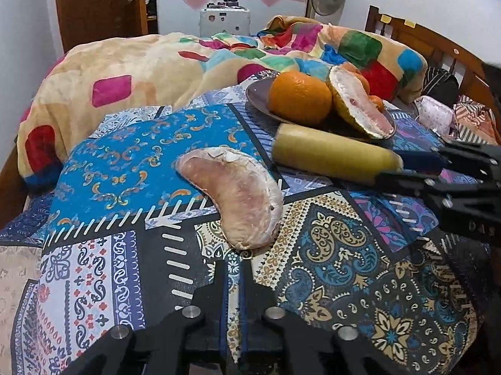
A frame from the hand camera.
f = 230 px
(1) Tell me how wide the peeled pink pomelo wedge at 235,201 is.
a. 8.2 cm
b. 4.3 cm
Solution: b. 4.3 cm
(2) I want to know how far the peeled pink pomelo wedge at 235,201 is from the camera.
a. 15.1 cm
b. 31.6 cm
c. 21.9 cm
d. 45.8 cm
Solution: a. 15.1 cm
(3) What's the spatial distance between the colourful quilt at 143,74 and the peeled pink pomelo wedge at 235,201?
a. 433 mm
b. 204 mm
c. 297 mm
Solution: a. 433 mm
